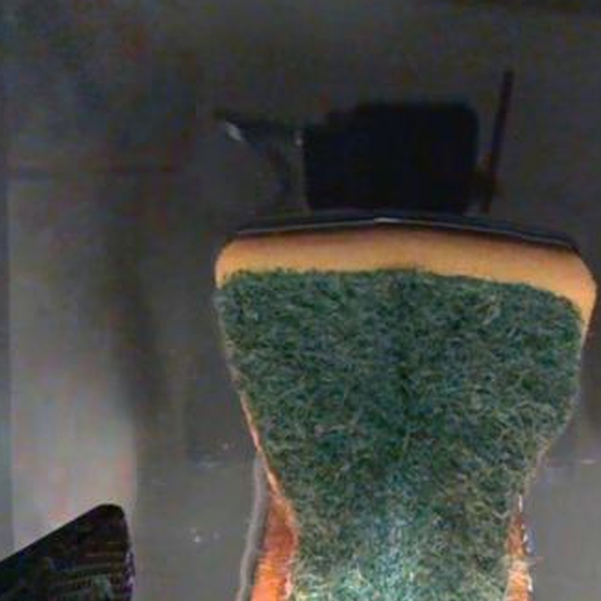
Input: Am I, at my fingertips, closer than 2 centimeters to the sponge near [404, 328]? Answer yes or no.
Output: no
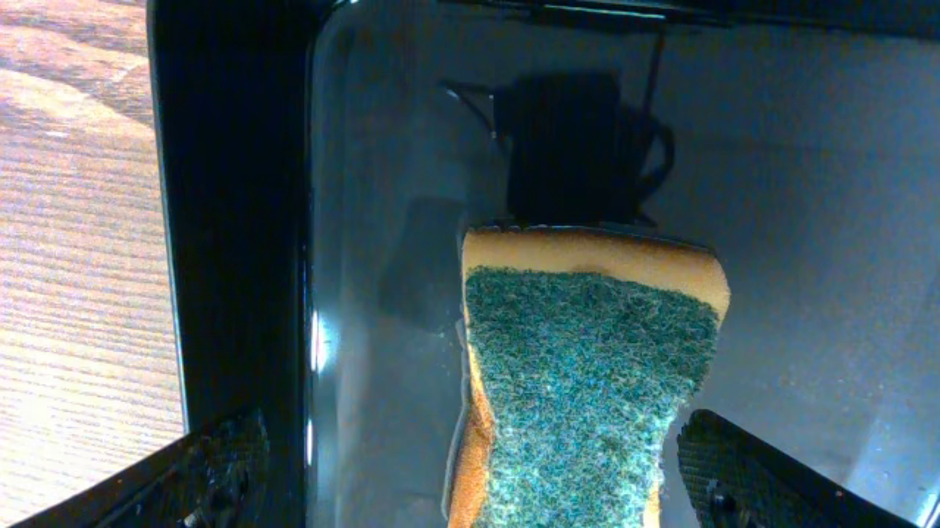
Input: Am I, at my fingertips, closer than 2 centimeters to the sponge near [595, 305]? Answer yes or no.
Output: no
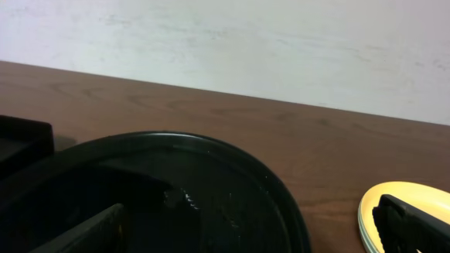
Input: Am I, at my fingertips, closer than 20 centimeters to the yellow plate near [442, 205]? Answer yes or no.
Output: no
